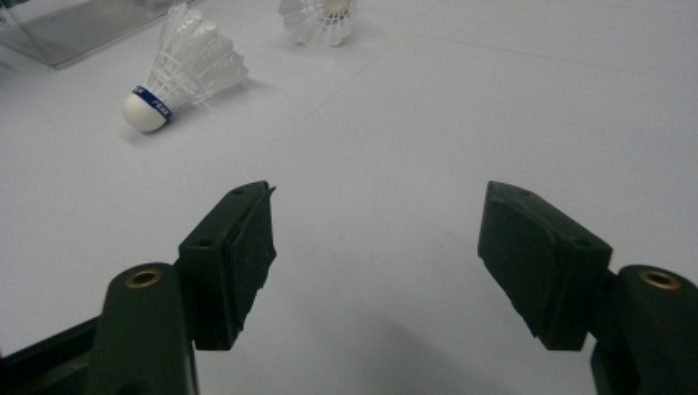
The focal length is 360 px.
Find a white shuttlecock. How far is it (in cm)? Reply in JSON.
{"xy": [318, 20], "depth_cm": 28.3}
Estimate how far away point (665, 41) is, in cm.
24.0
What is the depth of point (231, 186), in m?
0.192
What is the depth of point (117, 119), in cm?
25.0
